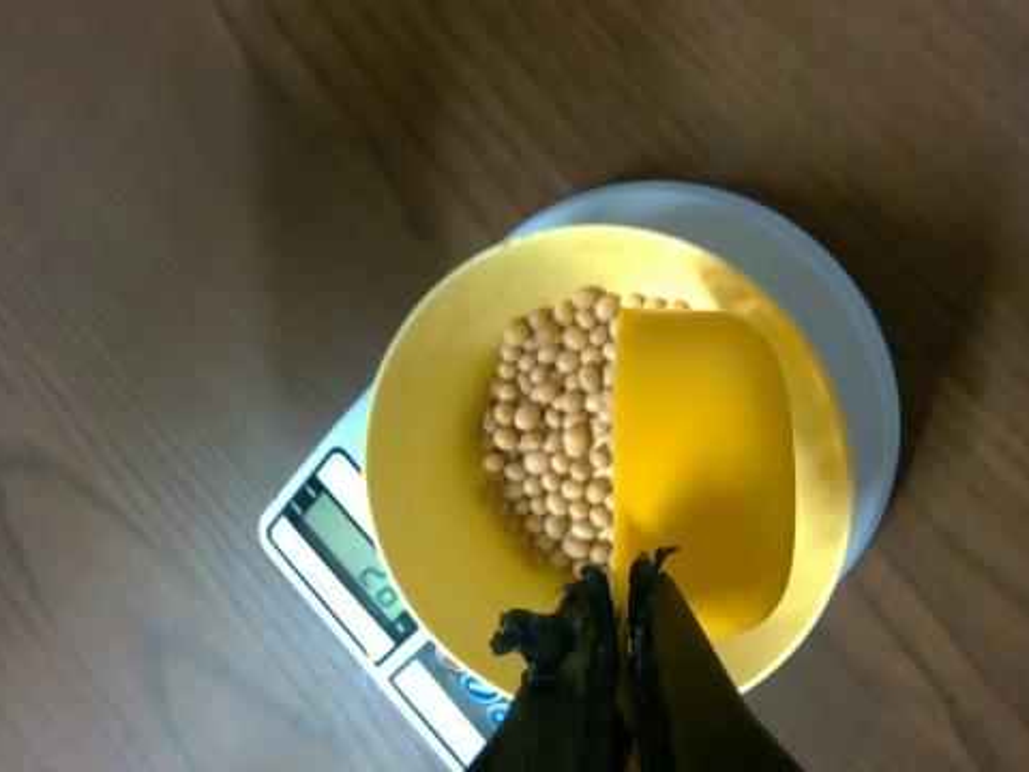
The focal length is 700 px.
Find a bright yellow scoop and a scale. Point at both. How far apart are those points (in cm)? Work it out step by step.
Bright yellow scoop: pixel (704, 419), depth ≈ 12.1 cm
Scale: pixel (318, 539), depth ≈ 26.1 cm
Offset in the image plane ≈ 13.5 cm
Depth offset = 26.1 - 12.1 = 14.0 cm
Distance = sqrt(offset in the image plane^2 + depth offset^2) = sqrt(13.5^2 + 14.0^2) = 19.4 cm
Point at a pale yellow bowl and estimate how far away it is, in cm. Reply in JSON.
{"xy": [466, 577], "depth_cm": 19.2}
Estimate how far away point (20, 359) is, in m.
0.308
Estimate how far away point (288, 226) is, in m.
0.271
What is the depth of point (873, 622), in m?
0.234
